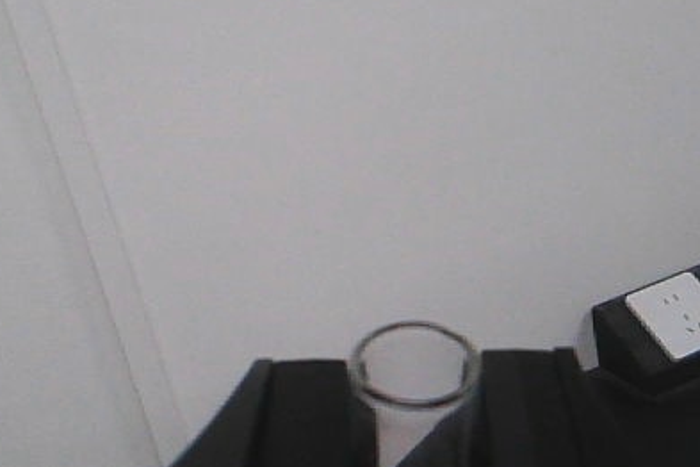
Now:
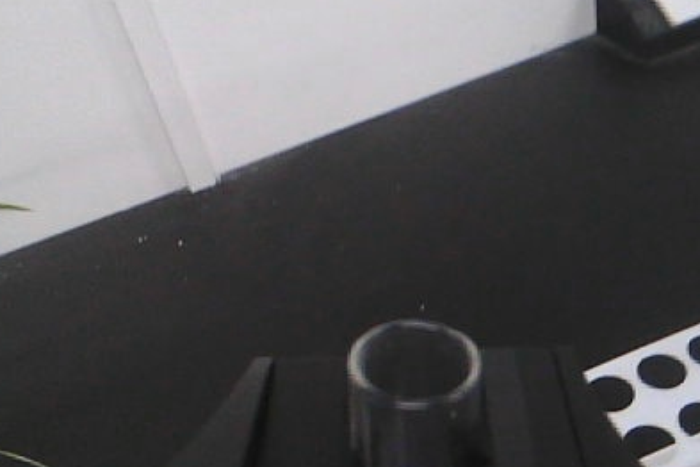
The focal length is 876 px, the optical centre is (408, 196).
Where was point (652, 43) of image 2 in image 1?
[656, 378]
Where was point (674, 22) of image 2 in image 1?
[674, 357]
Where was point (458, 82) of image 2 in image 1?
hidden
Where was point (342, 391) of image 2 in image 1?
on the gripper
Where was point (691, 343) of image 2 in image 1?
out of view
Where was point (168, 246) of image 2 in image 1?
out of view
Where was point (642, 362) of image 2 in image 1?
out of view
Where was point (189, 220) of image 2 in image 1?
out of view
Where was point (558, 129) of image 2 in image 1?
out of view
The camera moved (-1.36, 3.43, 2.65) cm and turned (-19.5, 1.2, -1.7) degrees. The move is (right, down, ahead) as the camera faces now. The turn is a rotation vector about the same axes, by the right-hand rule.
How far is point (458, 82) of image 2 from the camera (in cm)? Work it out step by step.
In image 1: hidden, so can't triangulate
Depth ~ 88.6 cm
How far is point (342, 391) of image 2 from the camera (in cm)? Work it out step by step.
In image 1: it moves with the camera, so can't triangulate
Depth ~ 11.1 cm
